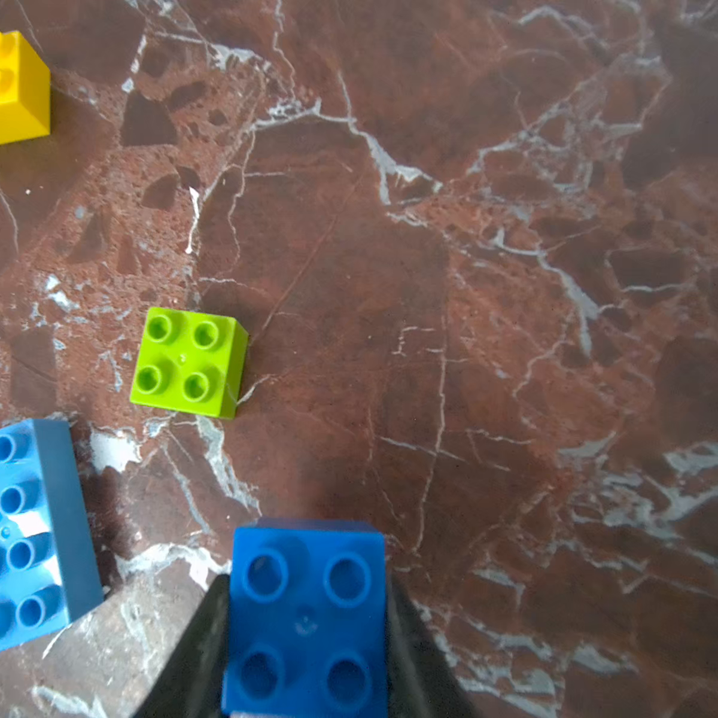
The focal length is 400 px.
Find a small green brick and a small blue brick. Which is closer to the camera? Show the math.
Small green brick: at (190, 360), depth ≈ 13.6 cm
Small blue brick: at (306, 589), depth ≈ 8.1 cm
Depths: 8.1 < 13.6
Closer to the camera: small blue brick
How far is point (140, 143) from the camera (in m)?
0.17
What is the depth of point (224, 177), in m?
0.17
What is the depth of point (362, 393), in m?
0.15
